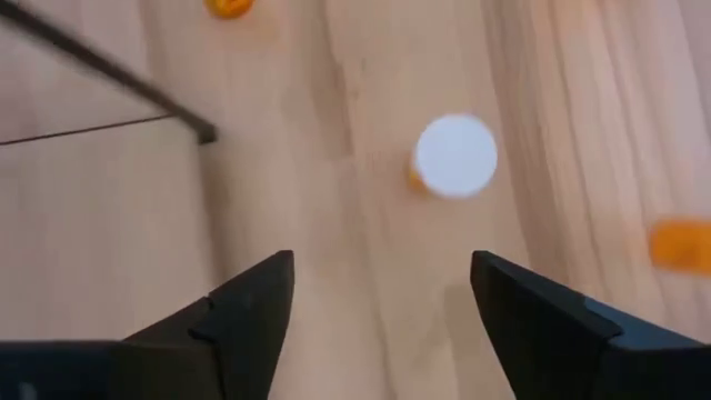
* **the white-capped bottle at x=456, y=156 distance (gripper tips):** 10.5cm.
